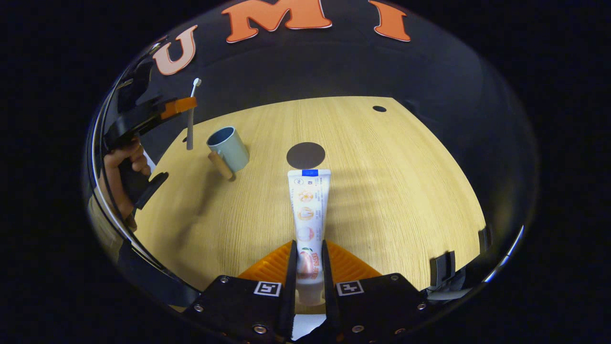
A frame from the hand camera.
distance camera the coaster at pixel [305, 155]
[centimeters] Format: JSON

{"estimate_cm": 35.8}

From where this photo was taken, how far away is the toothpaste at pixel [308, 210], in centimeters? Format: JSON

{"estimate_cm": 12.1}

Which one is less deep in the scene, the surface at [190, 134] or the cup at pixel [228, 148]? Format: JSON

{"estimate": "surface at [190, 134]"}

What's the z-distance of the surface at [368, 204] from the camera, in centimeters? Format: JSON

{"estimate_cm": 25.9}

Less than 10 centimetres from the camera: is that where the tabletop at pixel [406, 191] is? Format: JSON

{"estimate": false}

